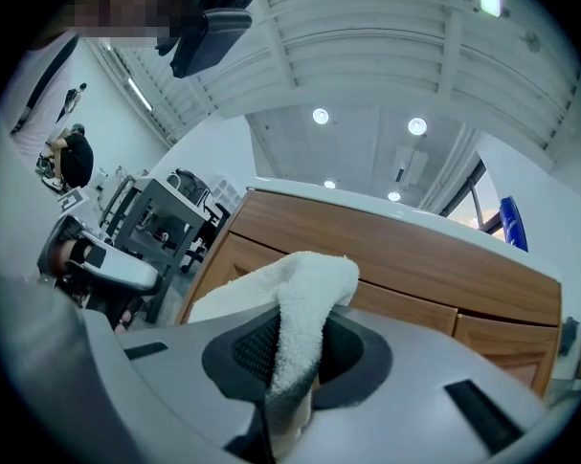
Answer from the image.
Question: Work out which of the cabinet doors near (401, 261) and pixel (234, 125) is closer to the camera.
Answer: The cabinet doors near (401, 261).

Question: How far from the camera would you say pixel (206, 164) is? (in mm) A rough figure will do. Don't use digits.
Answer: Two thousand eight hundred thirty millimetres.

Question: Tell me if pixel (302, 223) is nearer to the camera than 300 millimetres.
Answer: Yes.

